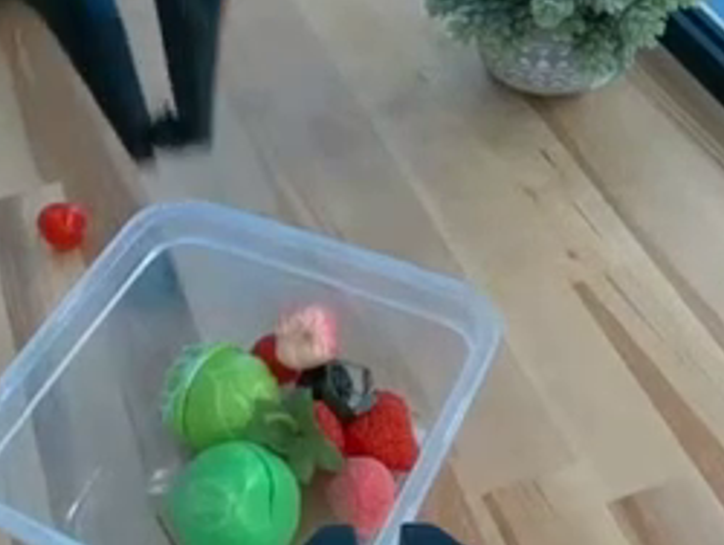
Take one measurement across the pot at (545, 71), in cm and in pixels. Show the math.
Actual size ≈ 6.0 cm
Opposite edges: (485, 63), (589, 63)
Size in the image = 589 - 485 = 104 px
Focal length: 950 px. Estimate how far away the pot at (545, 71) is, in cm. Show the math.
Depth = focal length · actual size / size in the image = 950 · 6.0 / 104 = 54.8 cm
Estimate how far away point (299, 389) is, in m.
0.411
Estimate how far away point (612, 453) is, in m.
0.417
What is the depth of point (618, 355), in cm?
44.9
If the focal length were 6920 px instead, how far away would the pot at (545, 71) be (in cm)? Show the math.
Depth = focal length · actual size / size in the image = 6920 · 6.0 / 104 = 399.2 cm
